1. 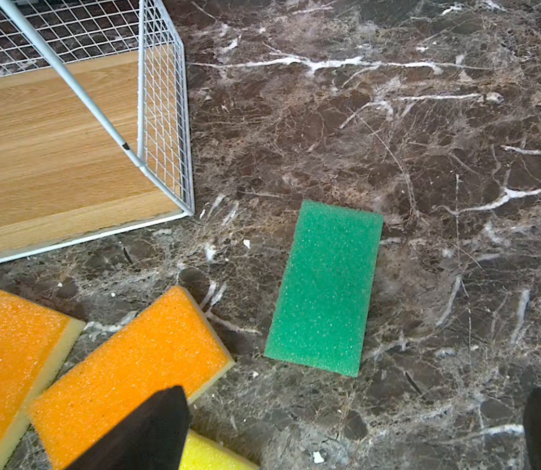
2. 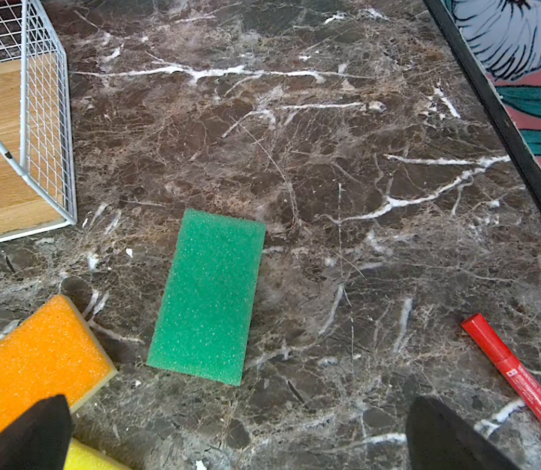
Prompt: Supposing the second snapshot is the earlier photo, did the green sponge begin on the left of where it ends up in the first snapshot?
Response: Yes.

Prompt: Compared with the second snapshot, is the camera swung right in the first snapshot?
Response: No.

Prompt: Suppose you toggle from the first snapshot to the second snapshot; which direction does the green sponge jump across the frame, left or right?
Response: Left.

